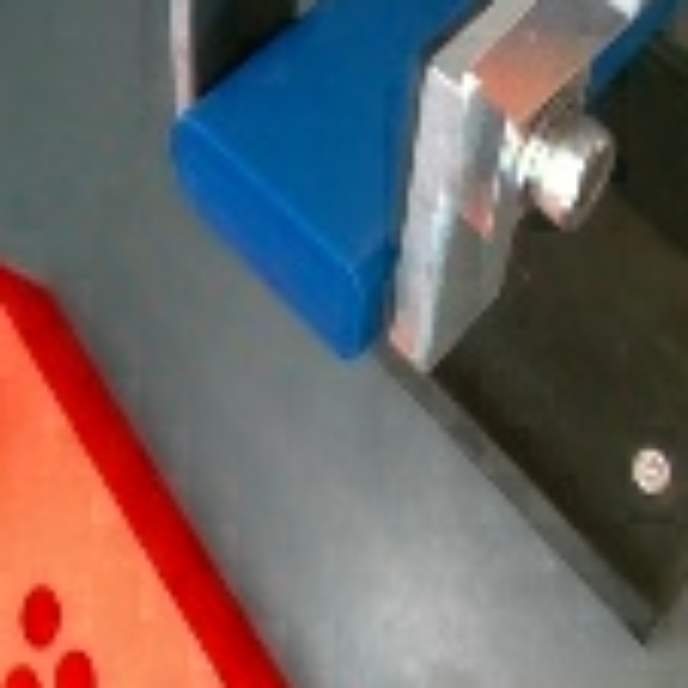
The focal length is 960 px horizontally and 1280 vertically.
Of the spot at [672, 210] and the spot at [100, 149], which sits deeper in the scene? The spot at [100, 149]
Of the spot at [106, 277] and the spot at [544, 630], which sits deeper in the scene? The spot at [106, 277]
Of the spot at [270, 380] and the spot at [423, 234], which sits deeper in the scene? The spot at [270, 380]
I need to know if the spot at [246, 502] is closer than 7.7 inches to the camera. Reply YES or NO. NO
